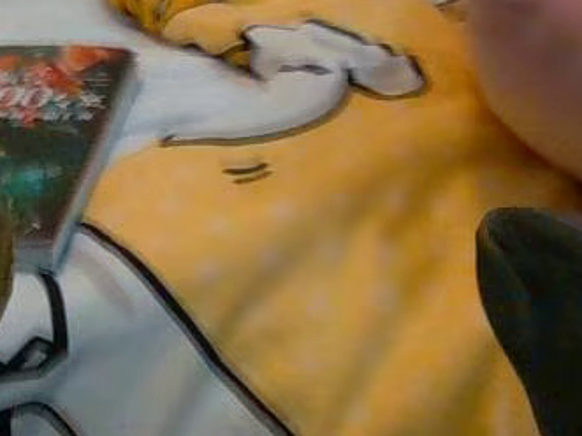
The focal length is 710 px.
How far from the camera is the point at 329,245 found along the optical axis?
13.36 inches

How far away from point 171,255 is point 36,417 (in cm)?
9.2

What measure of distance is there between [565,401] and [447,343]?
23.9 centimetres

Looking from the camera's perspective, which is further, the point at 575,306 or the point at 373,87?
the point at 373,87

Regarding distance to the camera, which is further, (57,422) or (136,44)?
(136,44)

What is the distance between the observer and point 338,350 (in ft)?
1.046

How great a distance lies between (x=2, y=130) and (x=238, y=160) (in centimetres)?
14.2

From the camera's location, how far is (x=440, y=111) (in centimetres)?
40.6

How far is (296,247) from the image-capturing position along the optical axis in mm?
335

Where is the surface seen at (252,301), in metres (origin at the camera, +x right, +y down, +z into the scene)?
(-0.018, 0.037, 0.322)

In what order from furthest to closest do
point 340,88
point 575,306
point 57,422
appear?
1. point 340,88
2. point 57,422
3. point 575,306

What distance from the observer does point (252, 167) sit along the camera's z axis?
0.371 m

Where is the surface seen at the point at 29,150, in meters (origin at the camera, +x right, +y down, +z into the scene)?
(-0.145, -0.037, 0.381)

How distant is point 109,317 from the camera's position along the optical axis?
311 millimetres

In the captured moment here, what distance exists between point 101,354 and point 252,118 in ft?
0.540

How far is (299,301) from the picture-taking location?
1.067 feet

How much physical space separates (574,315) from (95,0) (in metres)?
0.619

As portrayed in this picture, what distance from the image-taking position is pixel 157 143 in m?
0.401

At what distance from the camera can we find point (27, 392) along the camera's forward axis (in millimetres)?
307

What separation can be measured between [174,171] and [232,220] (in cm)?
5.2

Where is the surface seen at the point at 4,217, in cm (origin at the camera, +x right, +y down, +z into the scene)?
(-3.9, 0.0, 9.5)

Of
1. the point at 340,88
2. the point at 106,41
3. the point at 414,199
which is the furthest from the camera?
the point at 106,41
